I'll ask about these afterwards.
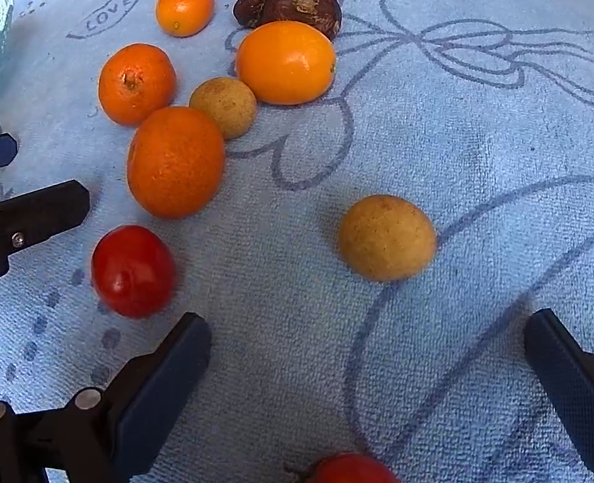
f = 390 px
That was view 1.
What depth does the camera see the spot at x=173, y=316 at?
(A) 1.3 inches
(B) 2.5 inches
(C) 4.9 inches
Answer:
(C)
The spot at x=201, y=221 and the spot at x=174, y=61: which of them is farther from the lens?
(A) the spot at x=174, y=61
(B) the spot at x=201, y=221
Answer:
(A)
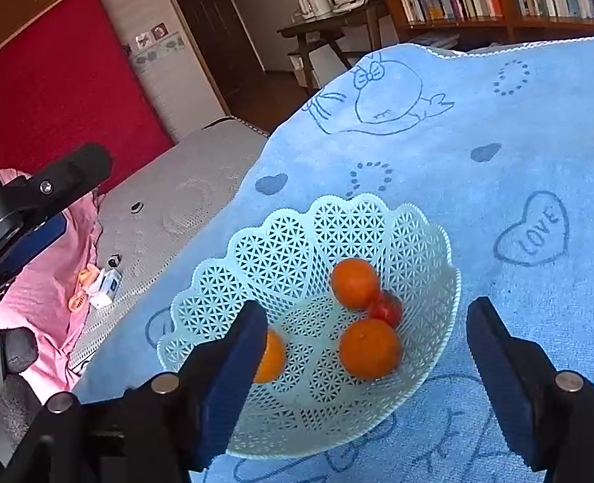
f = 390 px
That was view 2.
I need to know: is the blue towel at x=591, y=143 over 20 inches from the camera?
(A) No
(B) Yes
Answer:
(A)
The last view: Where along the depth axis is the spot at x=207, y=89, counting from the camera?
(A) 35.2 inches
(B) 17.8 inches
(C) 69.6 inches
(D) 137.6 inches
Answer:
(D)
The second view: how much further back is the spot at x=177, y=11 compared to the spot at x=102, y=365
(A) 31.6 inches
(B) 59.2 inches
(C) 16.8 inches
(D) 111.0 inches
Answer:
(D)
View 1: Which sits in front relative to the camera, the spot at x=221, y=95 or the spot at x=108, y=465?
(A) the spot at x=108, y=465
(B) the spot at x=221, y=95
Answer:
(A)
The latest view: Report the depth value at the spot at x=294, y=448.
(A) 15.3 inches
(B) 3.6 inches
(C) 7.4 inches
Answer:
(C)
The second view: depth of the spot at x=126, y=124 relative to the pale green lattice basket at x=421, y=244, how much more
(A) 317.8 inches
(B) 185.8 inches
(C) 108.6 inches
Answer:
(C)
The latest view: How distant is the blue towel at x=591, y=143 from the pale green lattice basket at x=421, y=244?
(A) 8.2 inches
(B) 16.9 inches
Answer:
(A)
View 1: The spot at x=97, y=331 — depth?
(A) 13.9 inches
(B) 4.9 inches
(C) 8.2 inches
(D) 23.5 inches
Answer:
(B)
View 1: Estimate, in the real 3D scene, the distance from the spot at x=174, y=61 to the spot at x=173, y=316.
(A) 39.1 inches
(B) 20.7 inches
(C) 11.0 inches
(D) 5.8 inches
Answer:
(D)
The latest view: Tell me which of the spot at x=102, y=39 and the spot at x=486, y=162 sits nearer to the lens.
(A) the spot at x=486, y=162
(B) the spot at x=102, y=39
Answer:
(A)
